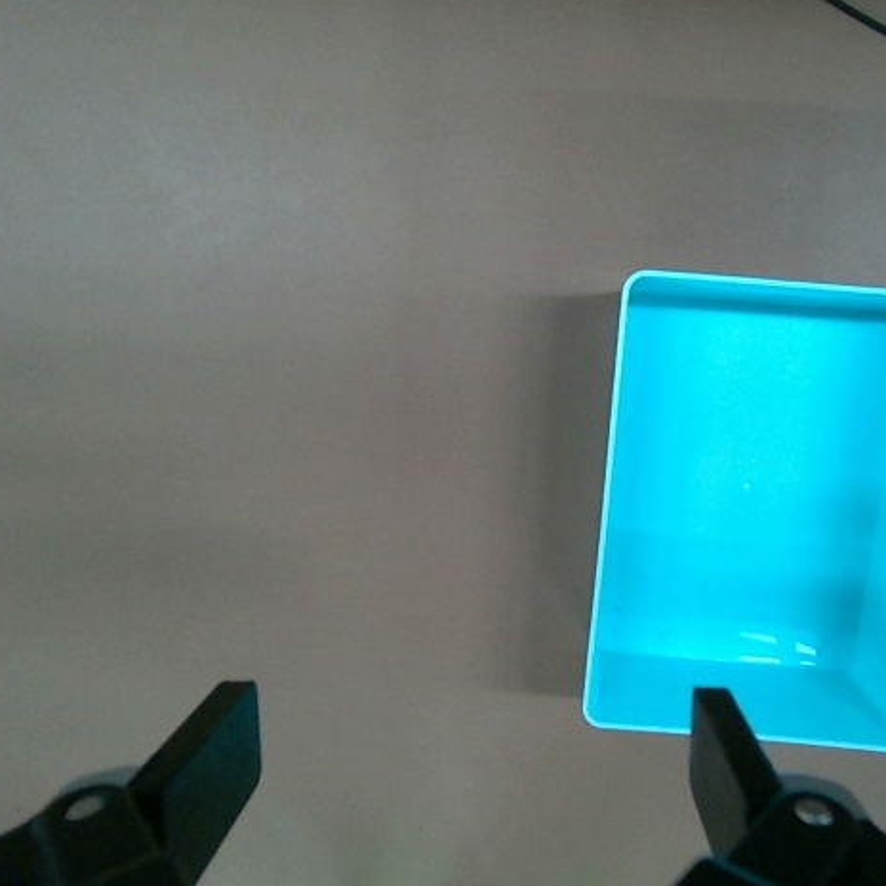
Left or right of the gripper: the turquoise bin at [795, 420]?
Right.
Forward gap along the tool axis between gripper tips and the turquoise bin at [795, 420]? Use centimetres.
~39 centimetres.
